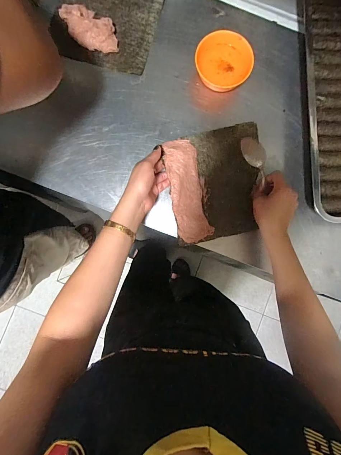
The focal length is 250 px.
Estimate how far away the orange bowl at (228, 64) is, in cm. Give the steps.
Edge pixels: (223, 29), (223, 92)
Physical size ≈ 12.2 cm
Size in pixels = 92 - 29 = 63 px
Depth = focal length · physical size / size in pixels = 250 · 12.2 / 63 = 48.4 cm
